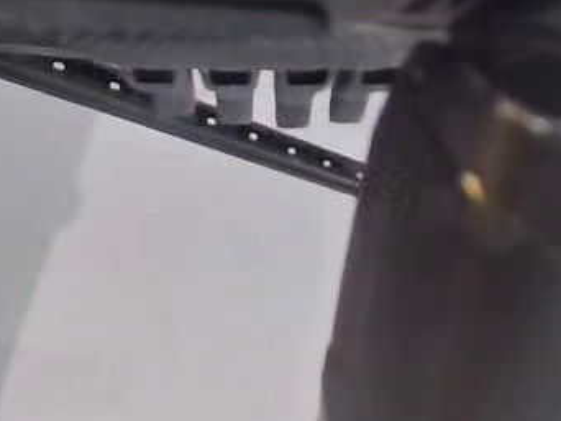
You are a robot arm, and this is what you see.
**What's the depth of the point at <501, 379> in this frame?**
5.1 centimeters.

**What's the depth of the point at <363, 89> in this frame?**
10.0 centimeters.

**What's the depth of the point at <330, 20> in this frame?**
6.2 centimeters.

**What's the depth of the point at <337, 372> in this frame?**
6.8 centimeters.

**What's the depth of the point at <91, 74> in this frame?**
46.8 centimeters.

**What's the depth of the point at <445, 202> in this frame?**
5.1 centimeters.

